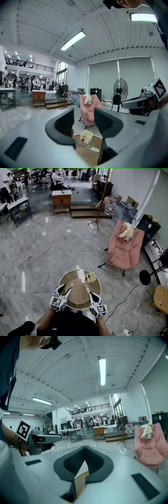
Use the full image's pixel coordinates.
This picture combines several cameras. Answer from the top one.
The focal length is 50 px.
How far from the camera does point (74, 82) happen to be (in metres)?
3.739

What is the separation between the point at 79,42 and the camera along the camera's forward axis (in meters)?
1.733

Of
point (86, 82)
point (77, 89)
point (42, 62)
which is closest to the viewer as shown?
point (86, 82)

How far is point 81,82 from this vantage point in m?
3.292

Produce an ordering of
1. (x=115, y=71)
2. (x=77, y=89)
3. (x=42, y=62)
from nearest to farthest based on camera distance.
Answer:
(x=115, y=71) < (x=77, y=89) < (x=42, y=62)

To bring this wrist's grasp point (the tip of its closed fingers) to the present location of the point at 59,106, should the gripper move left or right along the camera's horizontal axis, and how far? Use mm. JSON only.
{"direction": "left", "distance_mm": 1247}

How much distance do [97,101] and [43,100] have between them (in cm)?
266.3

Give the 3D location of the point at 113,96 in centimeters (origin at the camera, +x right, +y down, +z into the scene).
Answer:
(144.9, 62.6, 220.1)

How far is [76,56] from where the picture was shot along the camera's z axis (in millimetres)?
2860

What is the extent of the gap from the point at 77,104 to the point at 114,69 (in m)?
2.729

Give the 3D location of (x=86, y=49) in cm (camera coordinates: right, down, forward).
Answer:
(12.2, -172.8, 217.2)

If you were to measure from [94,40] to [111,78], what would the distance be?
1923 millimetres

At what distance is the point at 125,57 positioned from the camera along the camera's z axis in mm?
1824

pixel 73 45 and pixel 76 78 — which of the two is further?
pixel 76 78

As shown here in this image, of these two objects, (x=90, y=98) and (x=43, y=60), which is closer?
(x=90, y=98)

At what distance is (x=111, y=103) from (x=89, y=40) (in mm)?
2964

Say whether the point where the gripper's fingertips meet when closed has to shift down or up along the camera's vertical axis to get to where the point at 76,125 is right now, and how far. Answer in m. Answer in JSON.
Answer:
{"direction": "down", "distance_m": 1.134}

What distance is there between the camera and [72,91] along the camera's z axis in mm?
3200

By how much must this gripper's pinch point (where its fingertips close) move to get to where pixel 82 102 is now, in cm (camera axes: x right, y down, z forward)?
(-6.0, 48.0, 126.0)

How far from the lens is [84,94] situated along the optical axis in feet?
9.662

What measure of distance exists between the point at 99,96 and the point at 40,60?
6284mm

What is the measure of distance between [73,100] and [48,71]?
14.954 ft

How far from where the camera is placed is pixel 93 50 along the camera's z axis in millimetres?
2232

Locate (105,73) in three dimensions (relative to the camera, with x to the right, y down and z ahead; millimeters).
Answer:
(1185, -563, 2535)

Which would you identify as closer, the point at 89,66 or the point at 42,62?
the point at 89,66

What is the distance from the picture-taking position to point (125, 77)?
1.925 m

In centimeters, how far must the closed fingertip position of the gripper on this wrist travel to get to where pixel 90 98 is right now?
149.4
